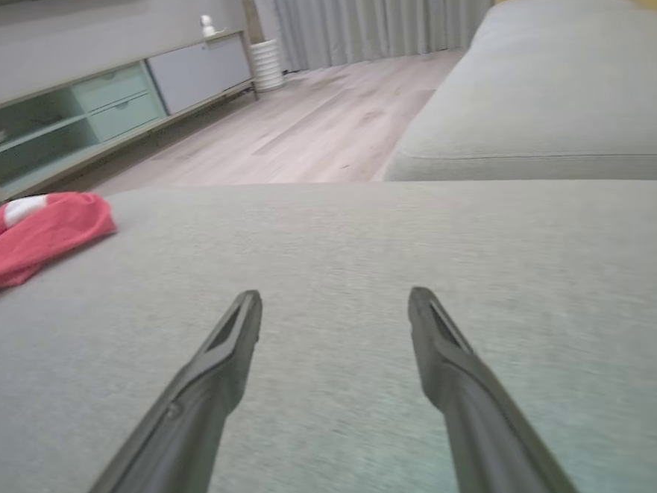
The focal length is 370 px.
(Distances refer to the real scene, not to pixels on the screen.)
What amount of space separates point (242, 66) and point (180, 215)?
108.52 inches

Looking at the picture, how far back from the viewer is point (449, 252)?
0.751 ft

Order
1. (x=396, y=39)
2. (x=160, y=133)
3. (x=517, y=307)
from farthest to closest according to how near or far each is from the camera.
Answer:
(x=396, y=39)
(x=160, y=133)
(x=517, y=307)

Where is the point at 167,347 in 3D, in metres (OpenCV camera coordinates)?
(-0.094, 0.059, 0.212)

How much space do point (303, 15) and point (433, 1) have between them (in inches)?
47.24

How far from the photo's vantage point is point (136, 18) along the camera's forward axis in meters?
2.35

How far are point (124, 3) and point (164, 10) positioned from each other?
297mm

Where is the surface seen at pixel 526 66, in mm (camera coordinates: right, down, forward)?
(347, -317, 656)

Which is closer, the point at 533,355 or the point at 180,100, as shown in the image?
the point at 533,355

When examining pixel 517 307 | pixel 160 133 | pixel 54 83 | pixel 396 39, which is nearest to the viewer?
pixel 517 307

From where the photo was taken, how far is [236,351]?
8.3 centimetres

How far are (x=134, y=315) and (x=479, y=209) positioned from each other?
255mm

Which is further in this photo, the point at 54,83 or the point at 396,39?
the point at 396,39

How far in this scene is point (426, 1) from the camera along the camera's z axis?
305.6 centimetres

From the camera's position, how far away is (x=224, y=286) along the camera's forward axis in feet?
0.82

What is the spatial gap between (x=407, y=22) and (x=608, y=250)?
3562mm

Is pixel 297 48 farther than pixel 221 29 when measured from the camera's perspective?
Yes

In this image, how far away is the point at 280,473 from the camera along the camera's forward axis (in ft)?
0.45

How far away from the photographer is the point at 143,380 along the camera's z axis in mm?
195

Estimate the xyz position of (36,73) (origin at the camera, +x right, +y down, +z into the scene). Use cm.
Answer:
(-148.4, -88.0, 188.3)

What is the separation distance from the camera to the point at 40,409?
198mm

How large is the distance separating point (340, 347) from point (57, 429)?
15.5 centimetres

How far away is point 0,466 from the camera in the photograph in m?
0.17
